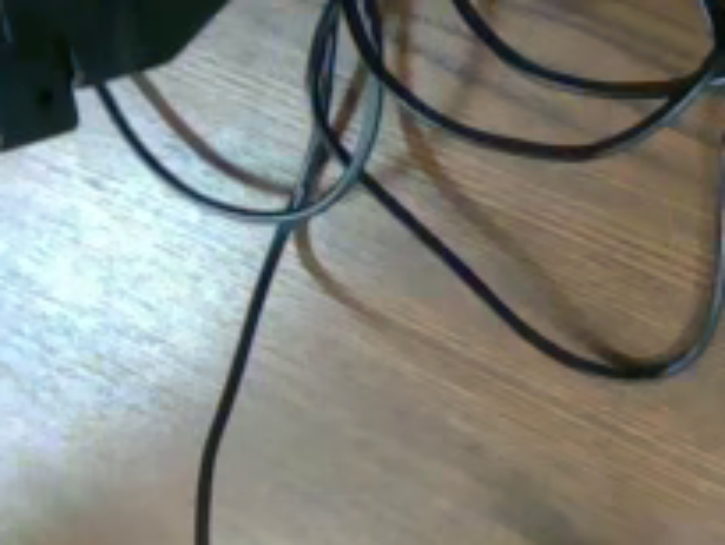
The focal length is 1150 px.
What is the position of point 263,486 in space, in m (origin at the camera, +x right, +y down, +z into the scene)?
(-0.028, 0.063, 0.356)

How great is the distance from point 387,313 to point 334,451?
0.166ft

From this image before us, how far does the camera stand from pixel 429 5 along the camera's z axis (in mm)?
269

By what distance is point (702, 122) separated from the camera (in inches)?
9.52

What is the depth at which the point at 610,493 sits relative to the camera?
289 millimetres

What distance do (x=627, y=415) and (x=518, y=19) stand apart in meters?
0.099

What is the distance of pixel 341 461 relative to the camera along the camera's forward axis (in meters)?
0.336

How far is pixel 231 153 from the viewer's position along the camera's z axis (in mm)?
319

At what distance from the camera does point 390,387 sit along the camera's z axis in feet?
1.037

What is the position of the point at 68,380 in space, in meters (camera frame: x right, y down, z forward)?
(-0.091, 0.034, 0.389)

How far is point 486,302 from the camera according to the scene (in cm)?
28.9

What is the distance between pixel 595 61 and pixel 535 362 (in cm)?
7.9

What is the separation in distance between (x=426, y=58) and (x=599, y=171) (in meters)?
0.050

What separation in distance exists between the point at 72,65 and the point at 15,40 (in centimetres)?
1.2

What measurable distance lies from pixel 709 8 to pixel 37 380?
26.0 cm

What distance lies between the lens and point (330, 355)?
32.4 centimetres

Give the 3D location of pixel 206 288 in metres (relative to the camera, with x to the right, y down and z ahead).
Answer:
(-0.043, 0.004, 0.341)

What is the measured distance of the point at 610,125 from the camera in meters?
0.254
